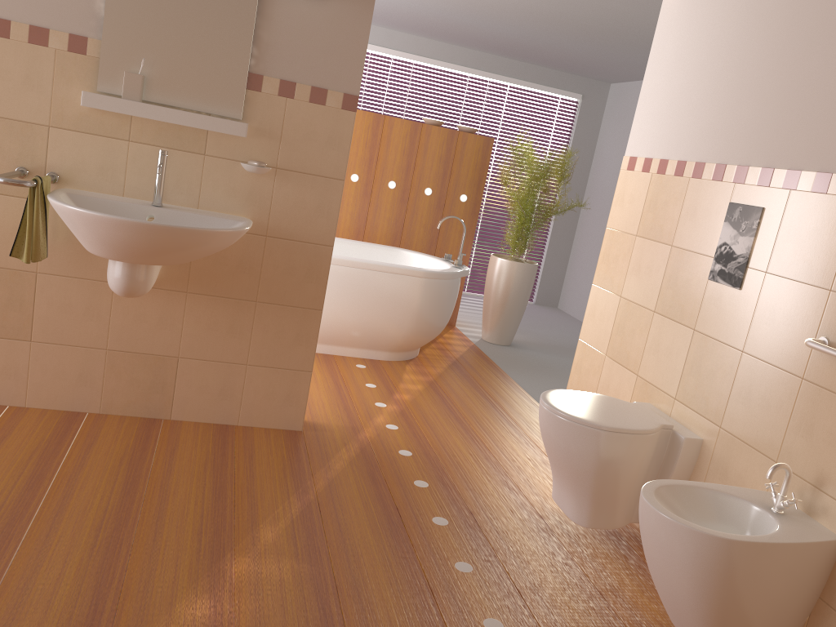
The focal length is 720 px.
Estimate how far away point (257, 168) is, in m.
2.715
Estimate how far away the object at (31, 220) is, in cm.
248.1
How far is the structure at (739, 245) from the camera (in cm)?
246.8
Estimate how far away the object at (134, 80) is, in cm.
253.0
